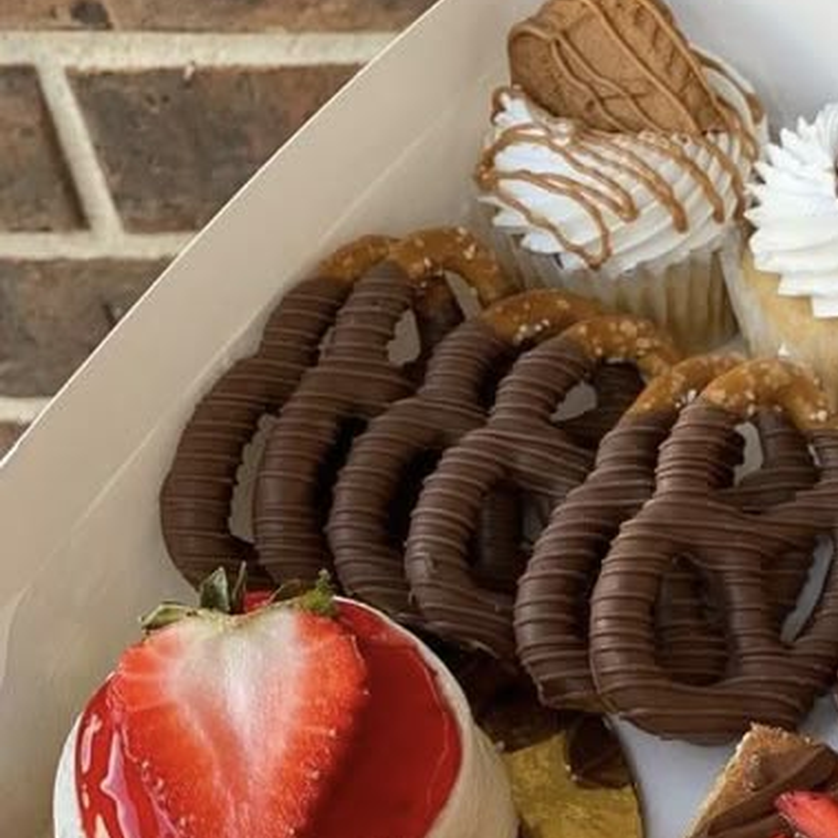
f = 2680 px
Depth of point (18, 529) from the viewer?
42.0 cm

How far from the camera would you say point (783, 98) is?
50.1 cm

Camera distance of the chocolate covered pretzel located at (739, 564)?
44.1 cm

